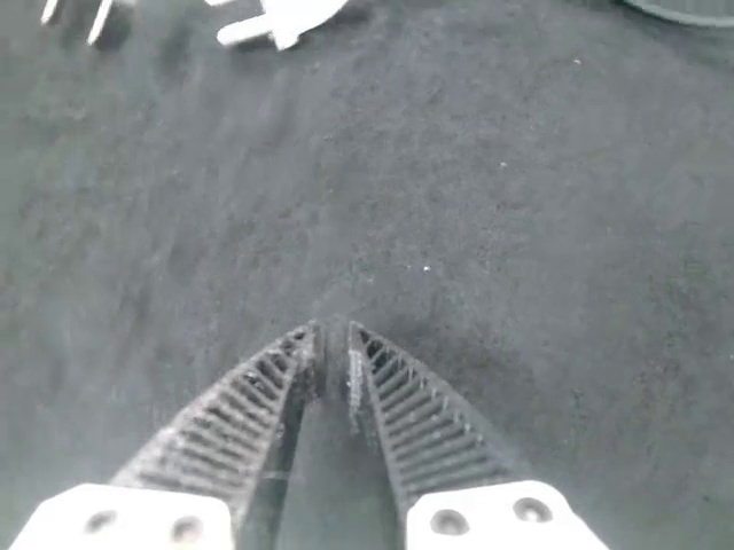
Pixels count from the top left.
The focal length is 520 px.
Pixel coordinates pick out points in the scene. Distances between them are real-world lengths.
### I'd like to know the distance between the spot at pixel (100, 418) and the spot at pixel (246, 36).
11.1 cm

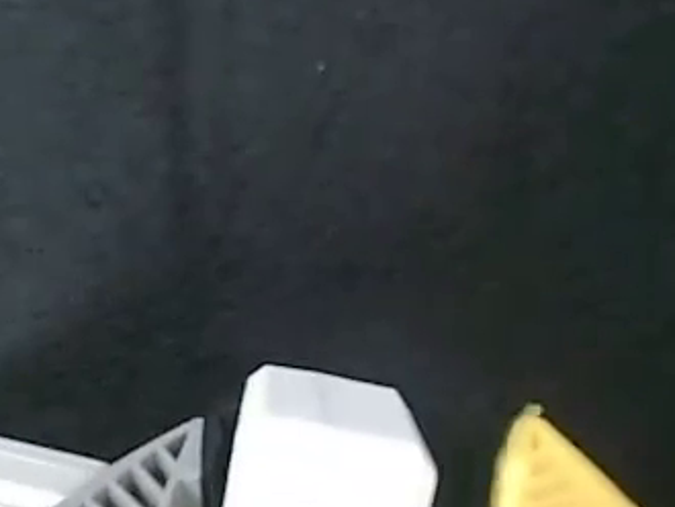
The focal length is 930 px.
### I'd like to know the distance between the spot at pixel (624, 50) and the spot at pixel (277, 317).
5.2 cm

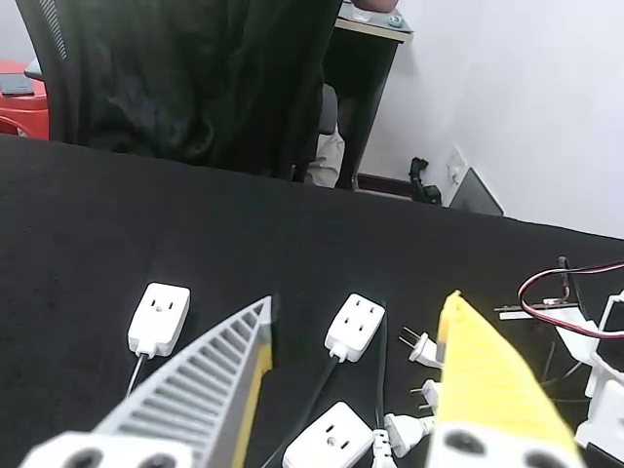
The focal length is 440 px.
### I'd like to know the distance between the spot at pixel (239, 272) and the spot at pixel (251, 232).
5.4 cm

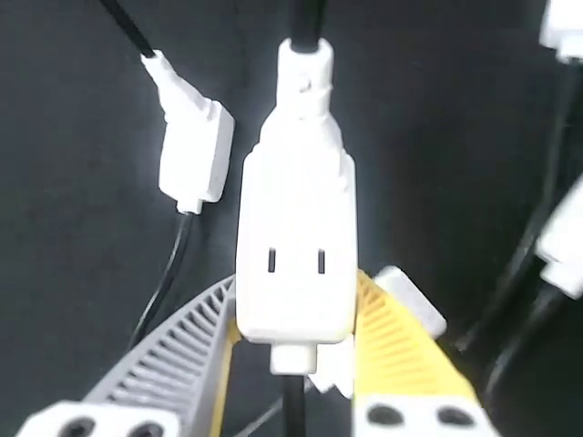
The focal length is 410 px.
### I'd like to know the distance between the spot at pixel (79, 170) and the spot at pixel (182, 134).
8.1 cm

